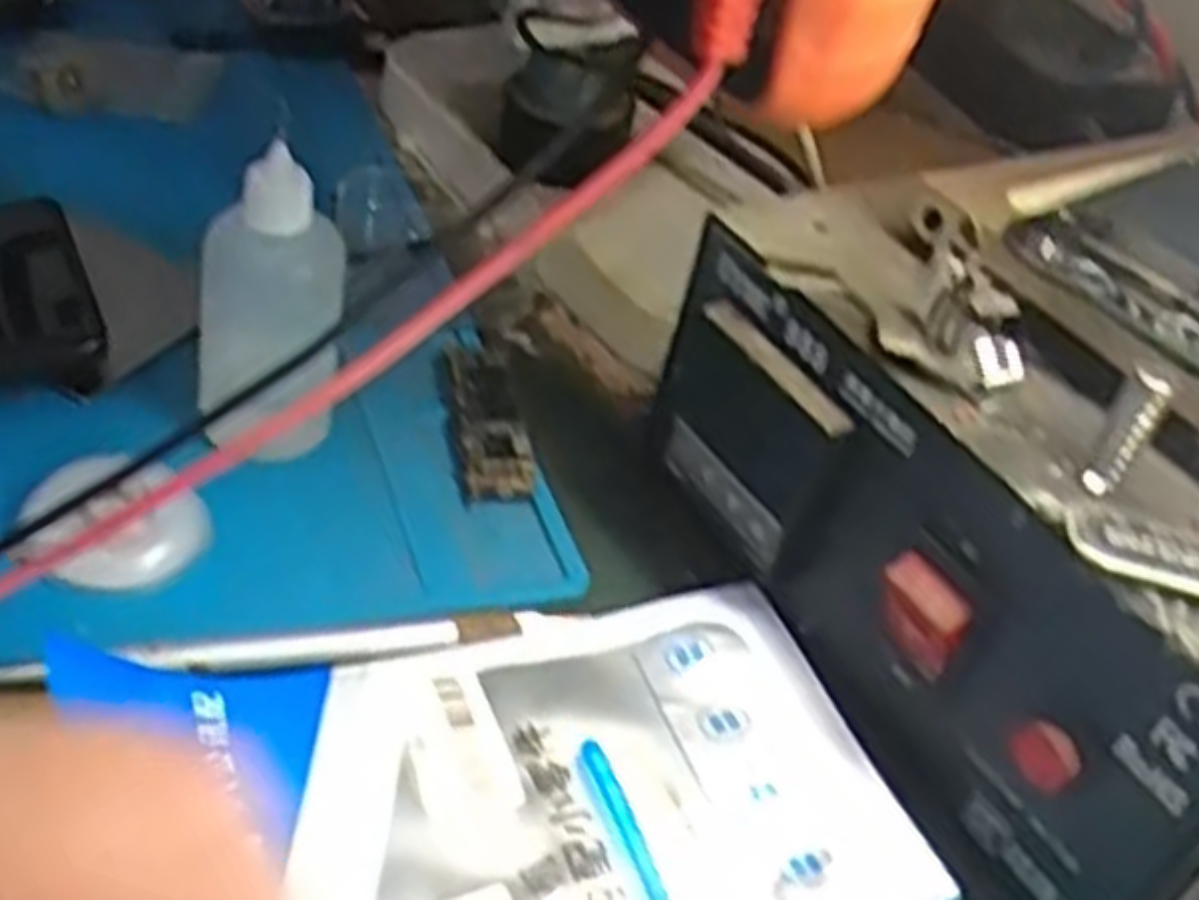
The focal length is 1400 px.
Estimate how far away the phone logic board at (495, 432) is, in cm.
38.2
